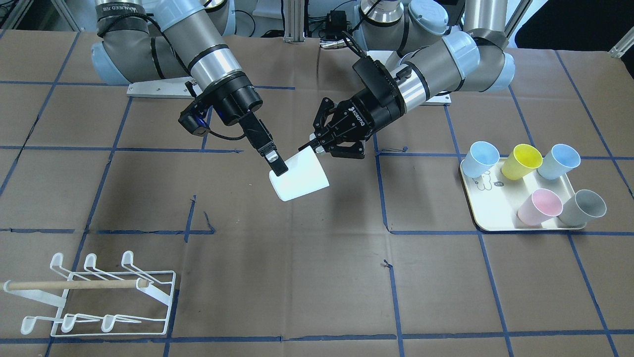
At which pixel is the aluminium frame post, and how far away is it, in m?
(294, 10), 1.094 m
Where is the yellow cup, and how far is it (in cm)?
(523, 159), 94.0 cm
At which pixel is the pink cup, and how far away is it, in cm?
(543, 204), 88.1 cm
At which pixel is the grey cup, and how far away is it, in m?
(585, 205), 0.883 m
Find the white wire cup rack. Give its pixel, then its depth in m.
(75, 297), 0.749 m
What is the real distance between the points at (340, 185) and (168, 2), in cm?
56.8
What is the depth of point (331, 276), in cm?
80.2
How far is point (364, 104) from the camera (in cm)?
56.2
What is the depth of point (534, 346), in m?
0.749
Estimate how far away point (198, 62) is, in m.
0.534
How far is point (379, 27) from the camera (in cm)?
91.2
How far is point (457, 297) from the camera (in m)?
0.795
